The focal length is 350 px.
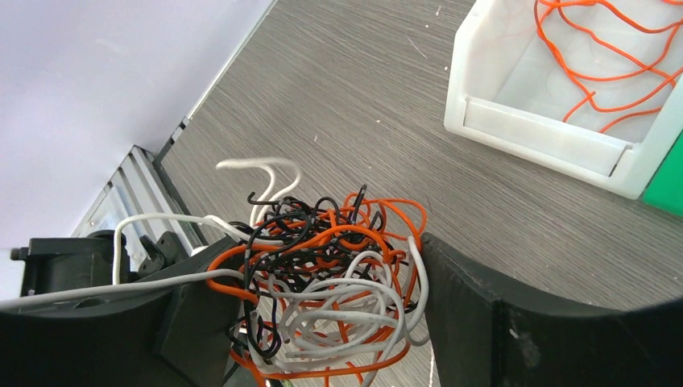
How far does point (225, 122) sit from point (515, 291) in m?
0.431

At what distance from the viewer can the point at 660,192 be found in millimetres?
172

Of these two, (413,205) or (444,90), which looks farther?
(444,90)

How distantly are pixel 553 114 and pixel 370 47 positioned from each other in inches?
7.47

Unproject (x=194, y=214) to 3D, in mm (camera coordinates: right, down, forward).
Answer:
(-175, 20, 426)

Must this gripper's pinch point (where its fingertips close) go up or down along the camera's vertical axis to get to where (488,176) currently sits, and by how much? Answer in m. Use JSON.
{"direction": "up", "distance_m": 0.033}

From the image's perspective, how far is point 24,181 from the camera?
491 mm

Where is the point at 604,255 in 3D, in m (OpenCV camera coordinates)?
(0.158, 0.034, 0.204)

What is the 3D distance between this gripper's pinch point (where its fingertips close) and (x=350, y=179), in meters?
0.173

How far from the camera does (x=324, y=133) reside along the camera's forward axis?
13.84 inches

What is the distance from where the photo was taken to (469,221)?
9.89 inches

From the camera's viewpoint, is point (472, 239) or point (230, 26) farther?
point (230, 26)

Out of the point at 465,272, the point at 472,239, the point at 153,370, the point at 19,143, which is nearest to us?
the point at 153,370

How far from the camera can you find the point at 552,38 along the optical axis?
10.11 inches

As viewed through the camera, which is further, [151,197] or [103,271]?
[151,197]

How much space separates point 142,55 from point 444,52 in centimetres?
42.5

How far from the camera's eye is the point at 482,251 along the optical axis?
241 millimetres

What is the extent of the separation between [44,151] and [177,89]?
20.3 centimetres

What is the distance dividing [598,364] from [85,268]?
32.3cm

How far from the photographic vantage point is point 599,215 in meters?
0.212

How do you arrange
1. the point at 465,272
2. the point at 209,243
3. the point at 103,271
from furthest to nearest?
1. the point at 209,243
2. the point at 103,271
3. the point at 465,272

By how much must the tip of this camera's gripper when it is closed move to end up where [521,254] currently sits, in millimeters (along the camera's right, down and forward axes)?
(124, 19, 78)

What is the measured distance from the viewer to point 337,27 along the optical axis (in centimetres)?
39.2

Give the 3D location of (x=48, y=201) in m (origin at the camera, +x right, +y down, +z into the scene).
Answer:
(-0.441, 0.006, 0.526)

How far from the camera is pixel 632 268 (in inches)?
7.71

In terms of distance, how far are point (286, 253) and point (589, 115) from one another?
22.6 centimetres

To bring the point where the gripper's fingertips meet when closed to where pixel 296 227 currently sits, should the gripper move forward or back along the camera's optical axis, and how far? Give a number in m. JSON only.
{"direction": "back", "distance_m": 0.020}
